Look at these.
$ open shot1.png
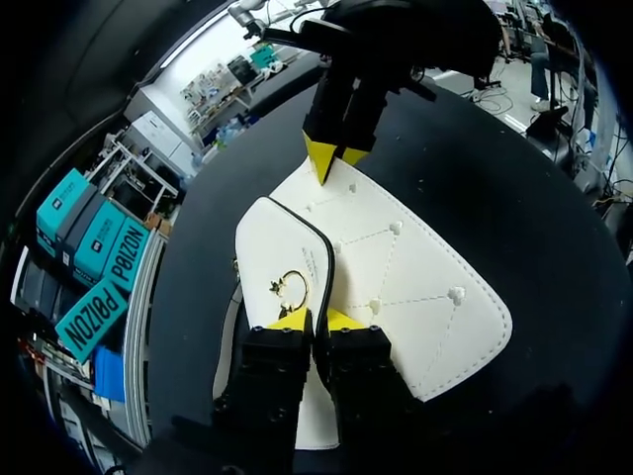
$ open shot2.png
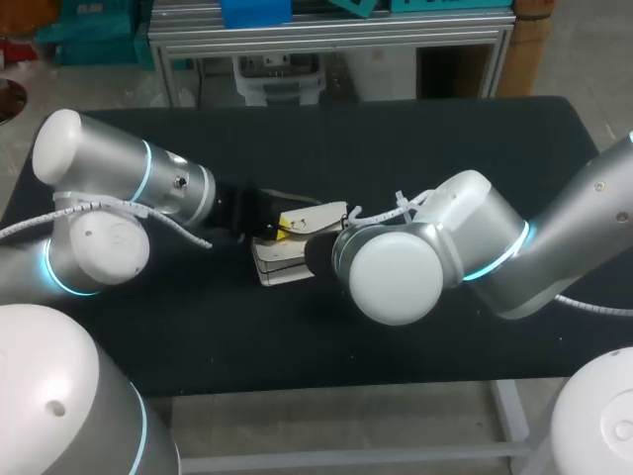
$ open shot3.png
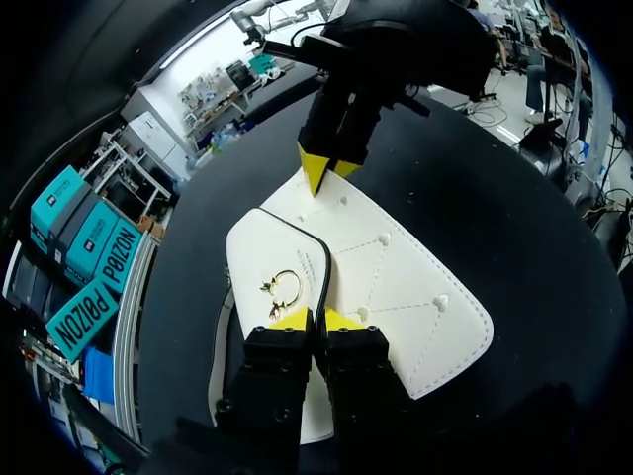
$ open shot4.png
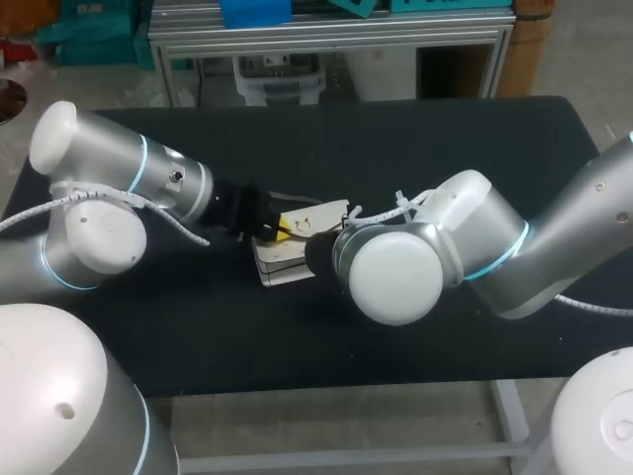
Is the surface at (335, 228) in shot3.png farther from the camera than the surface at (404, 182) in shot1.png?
No.
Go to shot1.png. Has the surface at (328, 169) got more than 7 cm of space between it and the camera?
Yes.
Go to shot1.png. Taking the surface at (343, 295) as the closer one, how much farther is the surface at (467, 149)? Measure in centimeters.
4.7 cm.
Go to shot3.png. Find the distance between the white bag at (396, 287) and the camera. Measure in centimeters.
9.6 cm.
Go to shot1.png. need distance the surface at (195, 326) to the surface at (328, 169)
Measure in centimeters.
26.1 cm.
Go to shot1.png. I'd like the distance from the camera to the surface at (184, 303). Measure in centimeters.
27.7 cm.
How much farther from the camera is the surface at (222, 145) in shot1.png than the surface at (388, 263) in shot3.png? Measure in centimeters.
344.7 cm.
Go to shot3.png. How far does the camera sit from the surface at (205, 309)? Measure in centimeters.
23.1 cm.
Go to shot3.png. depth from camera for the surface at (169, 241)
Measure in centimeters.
43.4 cm.
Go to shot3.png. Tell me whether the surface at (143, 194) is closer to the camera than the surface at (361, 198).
No.
